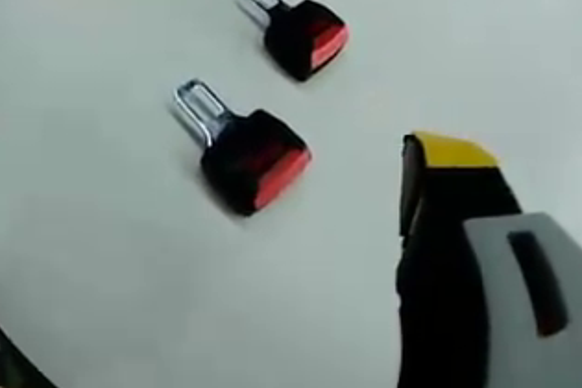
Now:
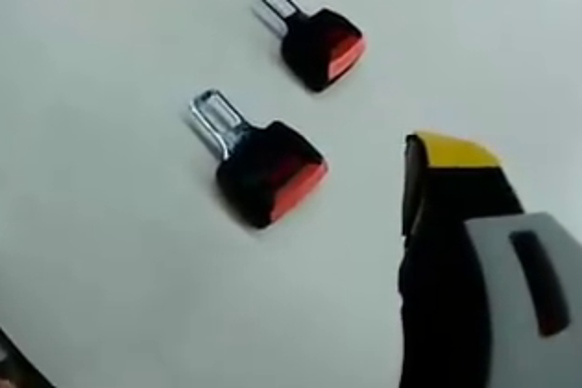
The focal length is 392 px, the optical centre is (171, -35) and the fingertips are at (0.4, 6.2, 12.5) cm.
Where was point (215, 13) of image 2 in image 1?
[198, 7]
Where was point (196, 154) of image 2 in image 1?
[181, 143]
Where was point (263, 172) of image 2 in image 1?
[246, 159]
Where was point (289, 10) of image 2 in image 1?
[271, 1]
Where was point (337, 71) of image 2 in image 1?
[320, 60]
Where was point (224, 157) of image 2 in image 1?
[208, 146]
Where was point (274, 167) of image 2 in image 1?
[257, 154]
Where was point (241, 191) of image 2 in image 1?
[225, 178]
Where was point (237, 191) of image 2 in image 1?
[221, 178]
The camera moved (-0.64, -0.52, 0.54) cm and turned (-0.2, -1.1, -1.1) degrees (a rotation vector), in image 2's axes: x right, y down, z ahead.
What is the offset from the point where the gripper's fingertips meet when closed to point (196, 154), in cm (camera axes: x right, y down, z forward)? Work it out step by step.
In image 1: (181, 143)
Lens distortion: too large to triangulate
Estimated depth ≈ 20.9 cm
Right of the camera ≈ 1.4 cm
Down from the camera ≈ 11.0 cm
From the fingertips = (right, down, depth) - fingertips = (1.4, 11.0, 20.9) - (0.4, 6.2, 12.5) = (1.0, 4.8, 8.4) cm
Between the fingers? no
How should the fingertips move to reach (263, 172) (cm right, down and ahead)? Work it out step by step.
In image 1: (246, 159)
Lens distortion: too large to triangulate
Estimated depth ≈ 17.7 cm
Right of the camera ≈ 4.7 cm
Down from the camera ≈ 10.6 cm
From the fingertips = (right, down, depth) - fingertips = (4.7, 10.6, 17.7) - (0.4, 6.2, 12.5) = (4.3, 4.4, 5.2) cm
Between the fingers? no
